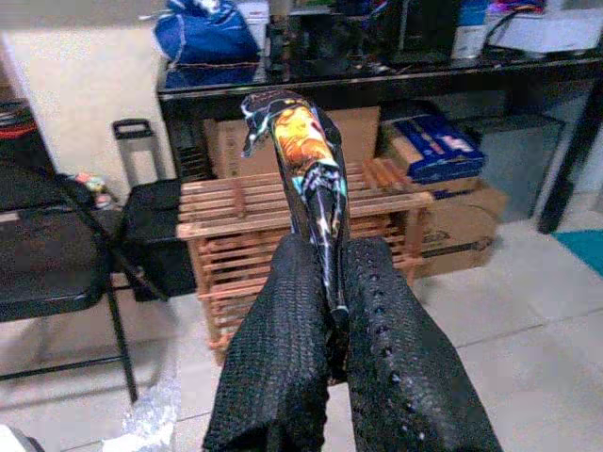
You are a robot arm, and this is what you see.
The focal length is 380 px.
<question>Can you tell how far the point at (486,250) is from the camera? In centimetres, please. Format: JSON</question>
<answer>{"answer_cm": 129.7}</answer>
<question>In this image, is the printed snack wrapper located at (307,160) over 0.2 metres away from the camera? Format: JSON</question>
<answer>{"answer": false}</answer>
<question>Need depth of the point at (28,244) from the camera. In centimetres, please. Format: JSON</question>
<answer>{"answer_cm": 95.9}</answer>
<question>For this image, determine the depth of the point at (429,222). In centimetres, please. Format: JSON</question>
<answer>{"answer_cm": 119.1}</answer>
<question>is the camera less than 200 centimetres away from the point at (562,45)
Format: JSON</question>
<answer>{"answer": true}</answer>
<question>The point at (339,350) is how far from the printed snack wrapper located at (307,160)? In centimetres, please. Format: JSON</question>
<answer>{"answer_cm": 5.1}</answer>
